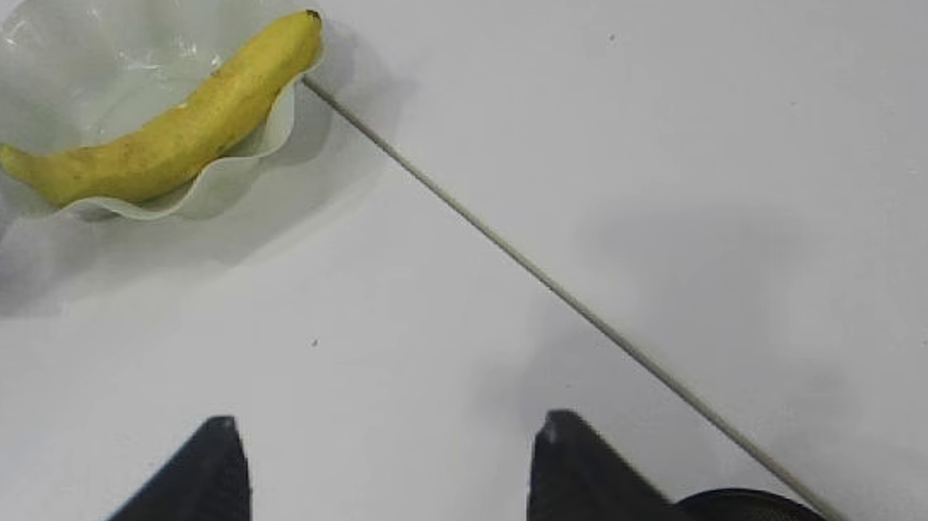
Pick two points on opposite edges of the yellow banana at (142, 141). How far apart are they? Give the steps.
True size ≈ 16.9 cm
Edges: (37, 189), (310, 65)
Apparent size = √((310 - 37)² + (189 - 65)²) = 300 px
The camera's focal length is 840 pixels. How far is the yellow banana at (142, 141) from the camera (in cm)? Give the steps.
Depth = focal length · true size / apparent size = 840 · 16.9 / 300 = 47.3 cm
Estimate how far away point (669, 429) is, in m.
0.405
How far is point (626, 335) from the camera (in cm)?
43.5
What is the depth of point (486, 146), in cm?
51.8
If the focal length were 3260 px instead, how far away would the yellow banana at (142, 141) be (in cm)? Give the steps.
Depth = focal length · true size / apparent size = 3260 · 16.9 / 300 = 183.6 cm
